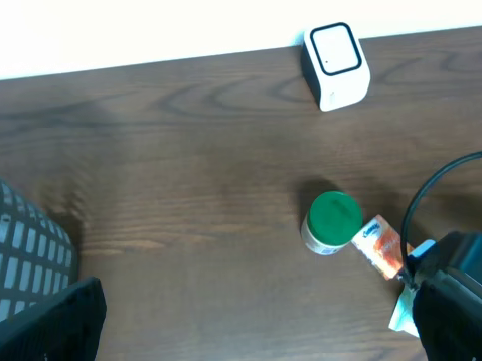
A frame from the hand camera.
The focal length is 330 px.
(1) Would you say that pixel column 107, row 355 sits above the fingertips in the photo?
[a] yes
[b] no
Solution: b
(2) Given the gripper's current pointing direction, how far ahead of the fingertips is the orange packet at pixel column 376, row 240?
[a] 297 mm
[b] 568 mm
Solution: a
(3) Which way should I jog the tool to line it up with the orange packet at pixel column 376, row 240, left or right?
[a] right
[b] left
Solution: a
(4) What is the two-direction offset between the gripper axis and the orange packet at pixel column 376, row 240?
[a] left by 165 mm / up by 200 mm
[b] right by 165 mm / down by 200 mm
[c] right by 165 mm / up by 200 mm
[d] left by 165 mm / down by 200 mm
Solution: b
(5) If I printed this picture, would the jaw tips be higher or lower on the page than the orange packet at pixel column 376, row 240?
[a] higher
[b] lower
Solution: b
